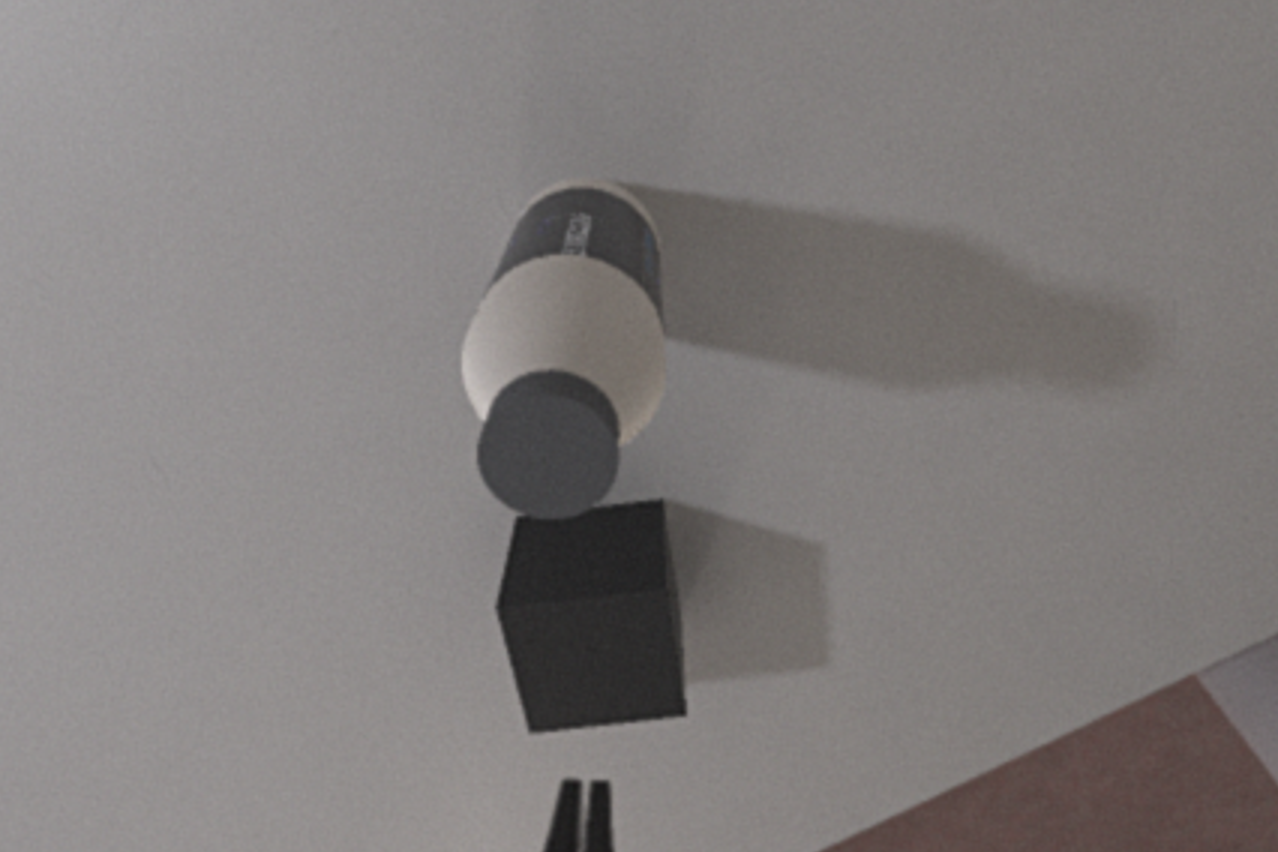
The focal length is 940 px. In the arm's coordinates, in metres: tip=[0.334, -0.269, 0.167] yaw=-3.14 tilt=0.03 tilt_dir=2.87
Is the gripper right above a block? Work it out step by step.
Block: at (595, 619)
Where the gripper would land: (607, 487)
Error right in the image ≈ -0.009 m
Error up in the image ≈ -0.108 m
Image right, in the arm's axes = (cos(yaw), sin(yaw)) = (cos(-3.14), sin(-3.14)) = (-1.000, -0.002)
Image up, in the arm's axes = (-sin(yaw), cos(yaw)) = (0.002, -1.000)
Move = error right × image right + error up × image up = -0.009 × (-1.000, -0.002) + (-0.108) × (0.002, -1.000) = (0.009, 0.108) m
Goal = tip + move = (0.334, -0.269) + (0.009, 0.108) = (0.343, -0.161) m
Distance to move = √(0.009² + 0.108²) = 0.108 m
Lined up (within 0.02 m)? 0.108 ≥ 0.02, so no
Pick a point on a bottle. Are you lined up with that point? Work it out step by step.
Bottle: at (568, 349)
Where the gripper would land: (607, 487)
Error right in the image ≈ -0.009 m
Error up in the image ≈ 0.023 m
Image right, in the arm's axes = (cos(yaw), sin(yaw)) = (cos(-3.14), sin(-3.14)) = (-1.000, -0.002)
Image up, in the arm's axes = (-sin(yaw), cos(yaw)) = (0.002, -1.000)
Move = error right × image right + error up × image up = -0.009 × (-1.000, -0.002) + 0.023 × (0.002, -1.000) = (0.009, -0.023) m
Goal = tip + move = (0.334, -0.269) + (0.009, -0.023) = (0.343, -0.292) m
Distance to move = √(0.009² + (-0.023)²) = 0.025 m
Lined up (within 0.02 m)? 0.025 ≥ 0.02, so no
